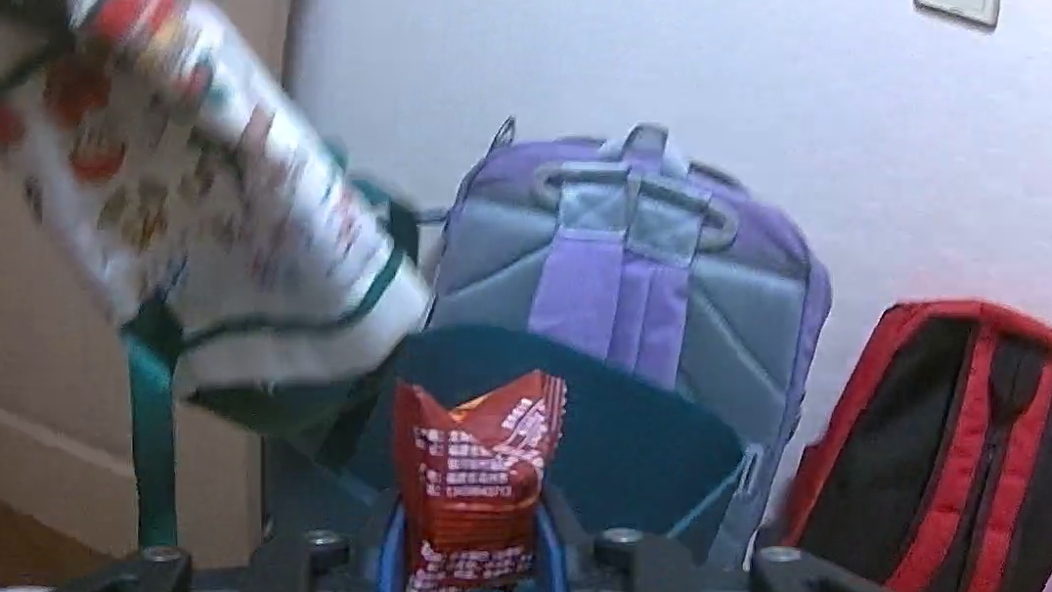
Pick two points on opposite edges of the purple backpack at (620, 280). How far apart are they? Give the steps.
True size ≈ 31.9 cm
Opposite edges: (480, 162), (794, 428)
Size in the image = √((794 − 480)² + (428 − 162)²) = 412 px
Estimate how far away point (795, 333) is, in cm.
48.7
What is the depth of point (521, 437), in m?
0.136
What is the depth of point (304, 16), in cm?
82.3
